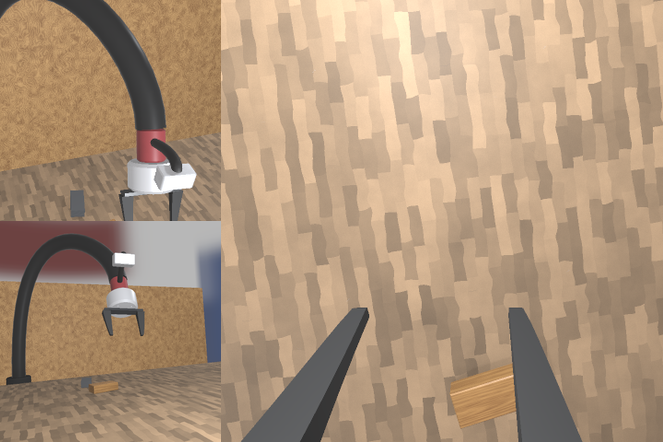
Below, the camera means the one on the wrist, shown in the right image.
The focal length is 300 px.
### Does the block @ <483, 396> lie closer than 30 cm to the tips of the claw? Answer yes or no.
Yes

